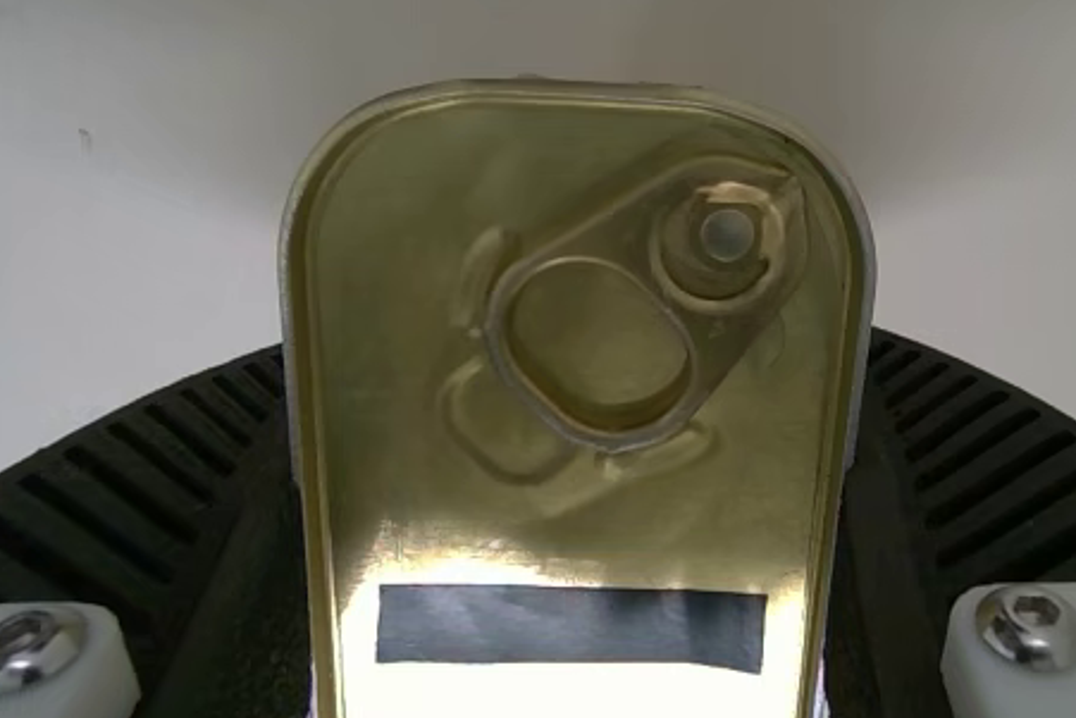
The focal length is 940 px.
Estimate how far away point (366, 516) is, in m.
0.09
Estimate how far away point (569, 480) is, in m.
0.09
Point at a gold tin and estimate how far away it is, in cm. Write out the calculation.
Location: (580, 301)
Edges: (299, 471), (843, 471)
Size in the image = 843 - 299 = 544 px
Actual size ≈ 5.2 cm
Distance from the camera = focal length · actual size / size in the image = 940 · 5.2 / 544 = 9.0 cm
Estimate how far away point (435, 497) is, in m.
0.09
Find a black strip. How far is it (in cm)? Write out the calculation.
Location: (430, 623)
Edges: (381, 622), (762, 632)
Size in the image = √((762 - 381)² + (632 - 622)²) = 381 px
Actual size ≈ 3.8 cm
Distance from the camera = focal length · actual size / size in the image = 940 · 3.8 / 381 = 9.4 cm
